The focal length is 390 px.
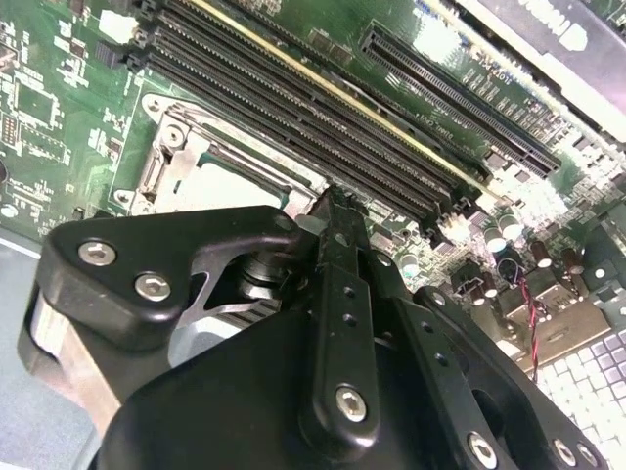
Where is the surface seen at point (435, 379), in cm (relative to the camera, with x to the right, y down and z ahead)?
(2.4, 2.8, 7.4)

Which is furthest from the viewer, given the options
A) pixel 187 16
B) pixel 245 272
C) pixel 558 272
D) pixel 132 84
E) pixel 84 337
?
pixel 558 272

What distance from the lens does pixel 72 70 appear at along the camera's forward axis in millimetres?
153

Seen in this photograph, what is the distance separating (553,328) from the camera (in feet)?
0.617

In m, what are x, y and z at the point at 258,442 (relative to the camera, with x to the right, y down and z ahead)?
(-0.008, 0.031, 0.057)

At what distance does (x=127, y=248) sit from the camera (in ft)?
0.245

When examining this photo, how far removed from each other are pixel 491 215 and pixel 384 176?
5.5 centimetres

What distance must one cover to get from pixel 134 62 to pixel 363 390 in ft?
0.427

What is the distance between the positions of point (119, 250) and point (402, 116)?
11.8 cm

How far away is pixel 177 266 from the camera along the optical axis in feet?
0.253

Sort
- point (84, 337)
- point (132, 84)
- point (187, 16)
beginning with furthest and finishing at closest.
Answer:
1. point (132, 84)
2. point (187, 16)
3. point (84, 337)

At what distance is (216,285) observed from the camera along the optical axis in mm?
104

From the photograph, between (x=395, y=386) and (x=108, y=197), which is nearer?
(x=395, y=386)

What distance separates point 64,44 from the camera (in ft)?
0.481

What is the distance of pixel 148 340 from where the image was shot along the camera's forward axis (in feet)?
0.223

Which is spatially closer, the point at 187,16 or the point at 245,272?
the point at 245,272

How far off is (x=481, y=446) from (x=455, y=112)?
111 mm

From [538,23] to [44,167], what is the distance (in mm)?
205

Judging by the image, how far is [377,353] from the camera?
3.42 inches

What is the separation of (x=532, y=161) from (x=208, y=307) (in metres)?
0.129

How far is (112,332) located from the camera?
6.7 cm

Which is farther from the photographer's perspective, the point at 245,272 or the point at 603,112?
the point at 245,272

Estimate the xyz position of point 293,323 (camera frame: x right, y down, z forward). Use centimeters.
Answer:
(-0.4, 1.9, 8.3)
